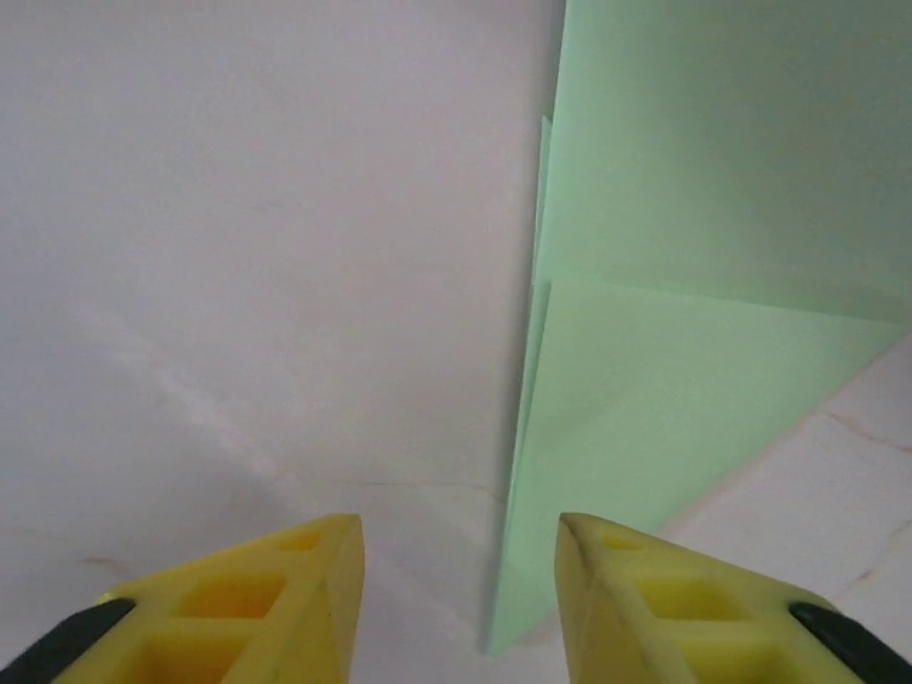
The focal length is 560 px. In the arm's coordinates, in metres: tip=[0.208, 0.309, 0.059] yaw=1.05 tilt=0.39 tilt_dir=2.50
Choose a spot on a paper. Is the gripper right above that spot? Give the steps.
Paper: at (723, 257)
Where the gripper would land: (451, 462)
Error right in the picture ≈ 0.067 m
Error up in the picture ≈ 0.051 m
Picture right, in the arm's axes = (cos(yaw), sin(yaw)) = (cos(1.05), sin(1.05)) = (0.498, 0.867)
Picture up, in the arm's axes = (-sin(yaw), cos(yaw)) = (-0.867, 0.498)
Move = error right * picture right + error up * picture up = 0.067 * (0.498, 0.867) + 0.051 * (-0.867, 0.498) = (-0.011, 0.083) m
Target = tip + move = (0.208, 0.309) + (-0.011, 0.083) = (0.197, 0.392) m
Distance to move = sqrt((-0.011)^2 + 0.083^2) = 0.084 m
Lined up (within 0.02 m)? 0.084 >= 0.02, so no
